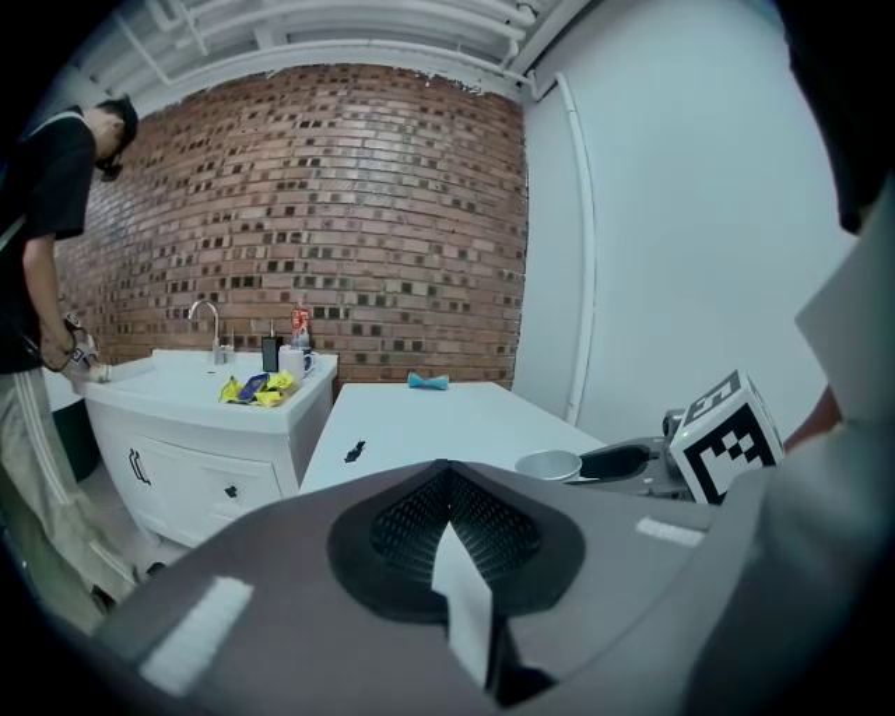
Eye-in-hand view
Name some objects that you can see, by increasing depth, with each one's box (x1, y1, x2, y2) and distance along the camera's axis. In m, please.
white bowl: [515, 450, 582, 481]; 0.228 m
yellow snack bag: [253, 390, 285, 407]; 0.369 m
yellow snack bag: [266, 371, 295, 392]; 0.457 m
black soap dispenser: [262, 320, 282, 373]; 0.625 m
blue sponge: [408, 372, 449, 390]; 0.711 m

